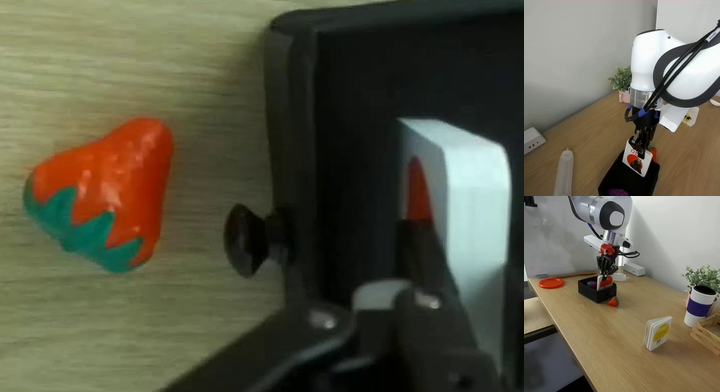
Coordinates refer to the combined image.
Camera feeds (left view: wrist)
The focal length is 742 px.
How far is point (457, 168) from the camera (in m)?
0.154
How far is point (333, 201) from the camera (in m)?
0.263
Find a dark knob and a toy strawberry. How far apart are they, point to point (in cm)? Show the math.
Dark knob: at (246, 239), depth ≈ 23.1 cm
Toy strawberry: at (112, 190), depth ≈ 22.2 cm
Difference in the image plane ≈ 4.2 cm
Depth difference = 23.1 − 22.2 = 0.9 cm
Straight-line distance = √(difference in the image plane² + depth difference²) = √(4.2² + 0.9²) = 4.3 cm
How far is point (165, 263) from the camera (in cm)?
26.8
